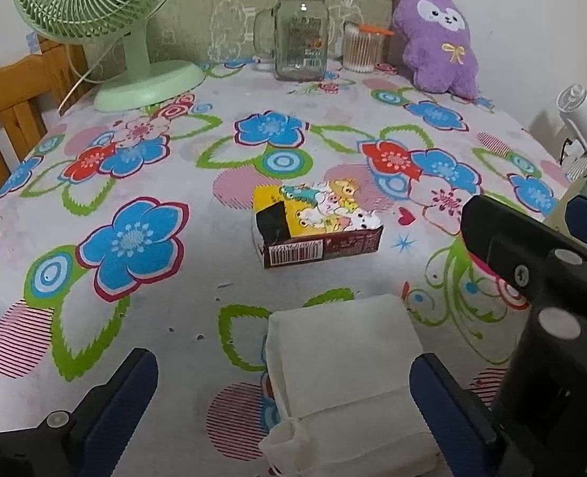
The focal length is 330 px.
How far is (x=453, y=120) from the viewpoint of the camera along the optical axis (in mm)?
360

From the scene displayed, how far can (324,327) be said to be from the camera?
139 mm

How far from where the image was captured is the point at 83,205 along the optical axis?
9.07 inches

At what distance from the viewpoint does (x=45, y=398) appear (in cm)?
12.2

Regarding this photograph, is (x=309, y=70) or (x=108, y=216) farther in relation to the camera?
(x=309, y=70)

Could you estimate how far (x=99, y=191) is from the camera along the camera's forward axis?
0.243 m

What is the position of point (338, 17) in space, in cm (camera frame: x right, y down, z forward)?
(8.1, -38.5, 46.8)

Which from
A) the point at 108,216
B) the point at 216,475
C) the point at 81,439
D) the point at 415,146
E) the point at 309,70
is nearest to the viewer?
the point at 81,439

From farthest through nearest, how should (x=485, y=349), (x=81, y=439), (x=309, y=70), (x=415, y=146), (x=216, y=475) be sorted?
(x=309, y=70) → (x=415, y=146) → (x=485, y=349) → (x=216, y=475) → (x=81, y=439)

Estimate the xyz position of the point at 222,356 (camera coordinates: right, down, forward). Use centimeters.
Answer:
(-3.5, 5.8, 15.1)

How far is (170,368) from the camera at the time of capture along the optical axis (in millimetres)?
144

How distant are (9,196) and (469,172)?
0.468m

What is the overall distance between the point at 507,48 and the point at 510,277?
0.723 metres

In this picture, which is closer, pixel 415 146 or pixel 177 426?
pixel 177 426

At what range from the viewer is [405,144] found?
0.302 meters

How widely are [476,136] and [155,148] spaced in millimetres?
359

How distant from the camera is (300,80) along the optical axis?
0.415 metres

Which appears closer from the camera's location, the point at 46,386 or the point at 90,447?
the point at 90,447

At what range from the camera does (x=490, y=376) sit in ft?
0.464

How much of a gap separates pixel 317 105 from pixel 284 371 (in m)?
0.316

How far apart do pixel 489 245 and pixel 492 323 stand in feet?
0.380

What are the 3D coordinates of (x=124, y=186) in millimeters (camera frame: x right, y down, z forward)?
(-141, -45, 247)

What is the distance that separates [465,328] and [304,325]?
97mm
